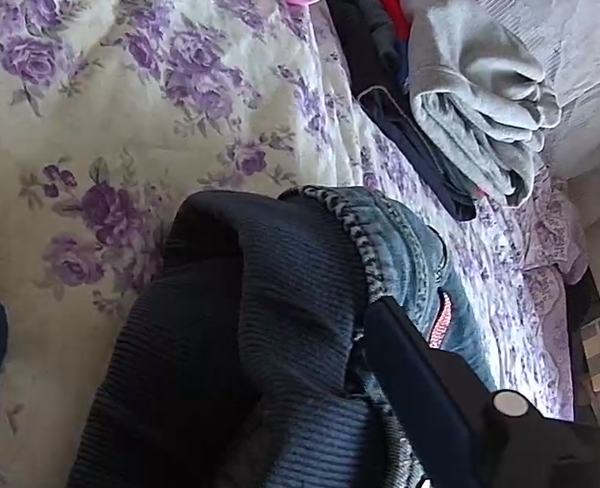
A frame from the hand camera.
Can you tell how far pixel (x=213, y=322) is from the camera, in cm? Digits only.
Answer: 11.9
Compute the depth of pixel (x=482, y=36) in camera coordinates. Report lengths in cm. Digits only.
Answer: 48.0
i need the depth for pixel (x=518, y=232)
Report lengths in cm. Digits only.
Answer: 91.5
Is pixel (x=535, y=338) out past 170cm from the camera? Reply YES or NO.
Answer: NO
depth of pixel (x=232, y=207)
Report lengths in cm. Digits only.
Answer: 13.5
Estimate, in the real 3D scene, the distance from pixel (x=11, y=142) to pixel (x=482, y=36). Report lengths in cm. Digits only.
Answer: 50.7
